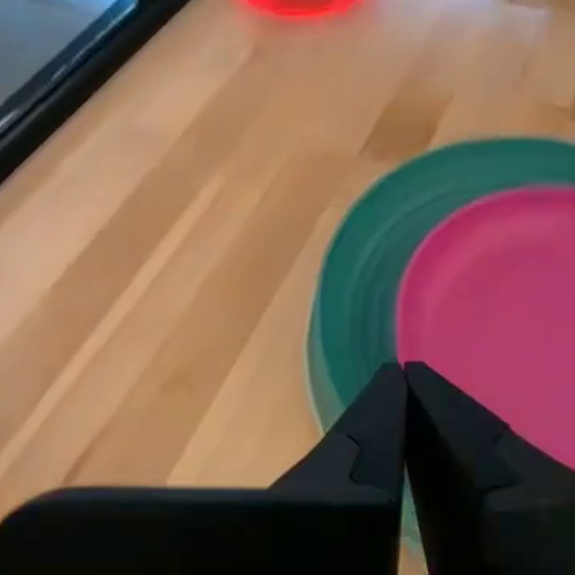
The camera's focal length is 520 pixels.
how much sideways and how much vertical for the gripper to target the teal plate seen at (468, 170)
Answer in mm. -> Roughly 61 mm to the right and 18 mm up.
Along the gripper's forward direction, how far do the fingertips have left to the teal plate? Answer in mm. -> 225 mm from the fingertips.
